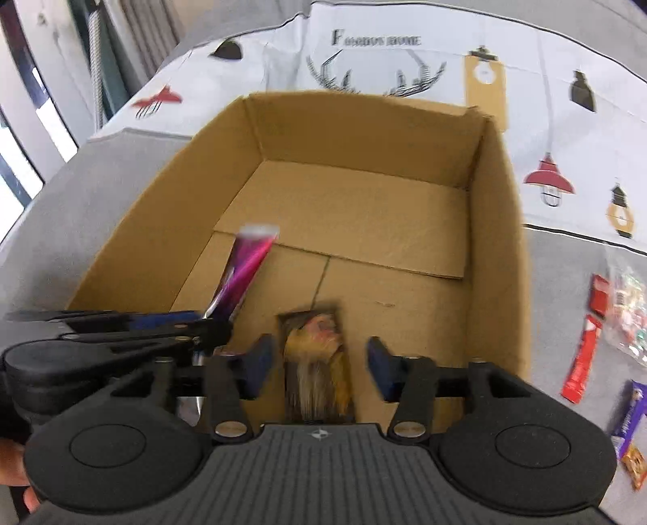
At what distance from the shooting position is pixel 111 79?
0.499 metres

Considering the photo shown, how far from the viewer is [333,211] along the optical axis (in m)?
0.316

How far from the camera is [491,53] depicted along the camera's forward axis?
285mm

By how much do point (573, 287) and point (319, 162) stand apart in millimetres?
341

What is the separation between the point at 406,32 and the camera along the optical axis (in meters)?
0.312

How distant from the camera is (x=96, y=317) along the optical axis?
0.473ft

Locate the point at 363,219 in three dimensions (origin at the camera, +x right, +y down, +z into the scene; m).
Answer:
(0.042, -0.055, 0.306)

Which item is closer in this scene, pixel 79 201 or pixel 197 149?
pixel 79 201

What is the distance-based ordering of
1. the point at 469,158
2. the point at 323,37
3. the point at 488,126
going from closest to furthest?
the point at 488,126 → the point at 469,158 → the point at 323,37

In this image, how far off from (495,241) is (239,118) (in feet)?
0.969

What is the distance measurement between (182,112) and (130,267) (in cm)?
19.3

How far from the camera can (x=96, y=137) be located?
0.260 meters

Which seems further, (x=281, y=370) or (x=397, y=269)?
(x=397, y=269)

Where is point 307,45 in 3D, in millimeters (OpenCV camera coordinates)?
(-22, -338, 357)

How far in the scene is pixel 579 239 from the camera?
0.920 ft

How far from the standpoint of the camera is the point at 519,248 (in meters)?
0.153

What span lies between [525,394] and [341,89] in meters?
0.413
